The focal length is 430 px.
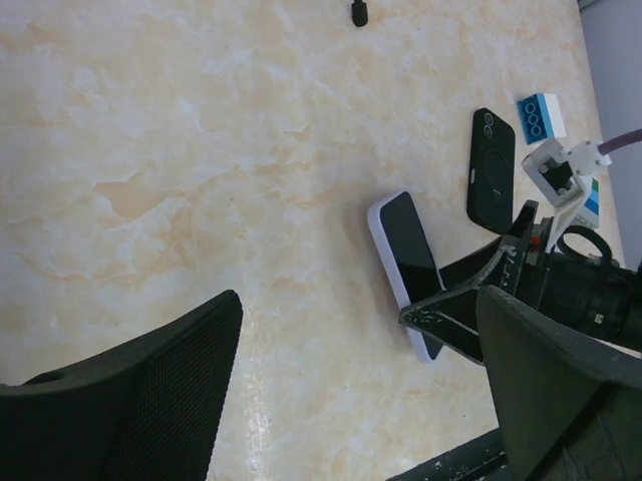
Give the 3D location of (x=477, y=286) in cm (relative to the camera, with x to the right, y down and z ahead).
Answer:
(11.2, 3.3, 30.1)

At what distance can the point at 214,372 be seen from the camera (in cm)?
12.3

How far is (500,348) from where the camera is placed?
120mm

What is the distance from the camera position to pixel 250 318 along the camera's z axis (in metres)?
0.328

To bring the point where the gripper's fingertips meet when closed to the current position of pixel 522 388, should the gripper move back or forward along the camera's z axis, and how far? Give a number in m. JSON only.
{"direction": "back", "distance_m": 0.045}

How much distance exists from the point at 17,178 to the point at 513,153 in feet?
1.675

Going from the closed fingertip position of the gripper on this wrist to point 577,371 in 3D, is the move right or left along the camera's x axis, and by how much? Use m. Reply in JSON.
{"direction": "right", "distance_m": 0.034}

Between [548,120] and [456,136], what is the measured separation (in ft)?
0.557

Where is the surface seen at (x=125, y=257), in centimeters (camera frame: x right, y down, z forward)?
(-12.4, 1.1, 28.9)

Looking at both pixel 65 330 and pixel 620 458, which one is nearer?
pixel 620 458

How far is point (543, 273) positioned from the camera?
11.19 inches

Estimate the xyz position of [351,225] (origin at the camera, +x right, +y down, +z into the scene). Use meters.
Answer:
(0.029, -0.013, 0.393)

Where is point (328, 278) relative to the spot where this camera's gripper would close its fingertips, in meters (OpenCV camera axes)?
(-0.007, 0.013, 0.222)

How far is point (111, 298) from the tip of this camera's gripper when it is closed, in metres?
0.196

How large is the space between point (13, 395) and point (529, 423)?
3.94 inches

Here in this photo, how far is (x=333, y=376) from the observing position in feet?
1.174

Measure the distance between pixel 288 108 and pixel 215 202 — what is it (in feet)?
0.360

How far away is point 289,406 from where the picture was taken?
333mm

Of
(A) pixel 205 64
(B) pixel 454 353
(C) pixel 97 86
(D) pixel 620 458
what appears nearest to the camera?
(D) pixel 620 458

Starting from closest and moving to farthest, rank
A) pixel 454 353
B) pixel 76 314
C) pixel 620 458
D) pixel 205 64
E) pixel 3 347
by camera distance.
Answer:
pixel 620 458 < pixel 3 347 < pixel 76 314 < pixel 205 64 < pixel 454 353

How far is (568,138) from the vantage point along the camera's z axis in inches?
26.06

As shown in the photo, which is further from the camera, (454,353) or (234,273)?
(454,353)

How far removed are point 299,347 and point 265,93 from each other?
0.688ft

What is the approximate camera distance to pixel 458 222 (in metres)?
0.477

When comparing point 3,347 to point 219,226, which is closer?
point 3,347

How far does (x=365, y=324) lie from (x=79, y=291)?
220 millimetres

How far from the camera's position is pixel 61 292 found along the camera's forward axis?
0.268 metres
